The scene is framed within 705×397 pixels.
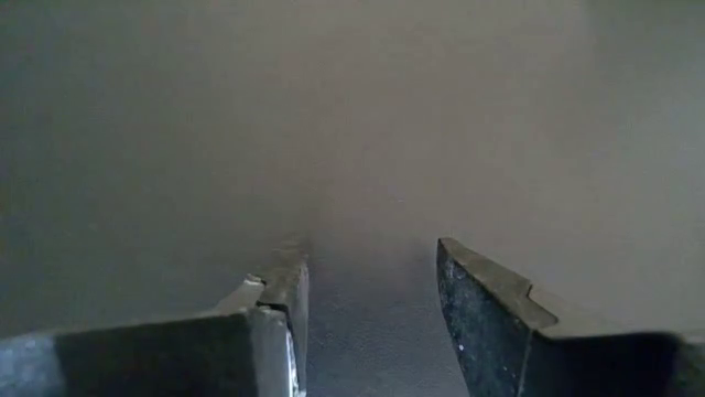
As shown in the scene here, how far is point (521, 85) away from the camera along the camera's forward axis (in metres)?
0.14

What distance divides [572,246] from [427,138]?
0.07 m

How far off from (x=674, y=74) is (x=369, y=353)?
0.554ft

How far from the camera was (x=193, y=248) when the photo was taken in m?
0.12

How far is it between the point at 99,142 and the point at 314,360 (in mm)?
110

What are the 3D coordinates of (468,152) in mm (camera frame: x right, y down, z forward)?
(44, -18, 137)

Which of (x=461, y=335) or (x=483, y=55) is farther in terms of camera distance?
(x=483, y=55)

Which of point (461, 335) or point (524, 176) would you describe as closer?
point (461, 335)

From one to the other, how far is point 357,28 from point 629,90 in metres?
0.12

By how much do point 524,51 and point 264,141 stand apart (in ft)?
0.37

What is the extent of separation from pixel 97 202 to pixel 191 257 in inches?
1.56

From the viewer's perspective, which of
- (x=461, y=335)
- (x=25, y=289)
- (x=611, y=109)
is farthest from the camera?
(x=611, y=109)

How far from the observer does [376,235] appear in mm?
127

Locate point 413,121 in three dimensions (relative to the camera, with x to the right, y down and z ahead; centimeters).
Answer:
(2.3, -3.0, 13.9)

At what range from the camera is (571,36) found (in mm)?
152

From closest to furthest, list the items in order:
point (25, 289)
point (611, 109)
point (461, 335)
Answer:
1. point (461, 335)
2. point (25, 289)
3. point (611, 109)

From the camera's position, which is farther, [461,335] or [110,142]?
[110,142]

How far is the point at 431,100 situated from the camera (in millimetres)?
141

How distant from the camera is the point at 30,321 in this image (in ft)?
0.38

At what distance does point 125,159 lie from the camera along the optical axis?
0.426ft

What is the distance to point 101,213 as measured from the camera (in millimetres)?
125

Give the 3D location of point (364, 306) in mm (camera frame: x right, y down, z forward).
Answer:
(3, 36, 121)

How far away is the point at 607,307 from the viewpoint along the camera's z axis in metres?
0.12
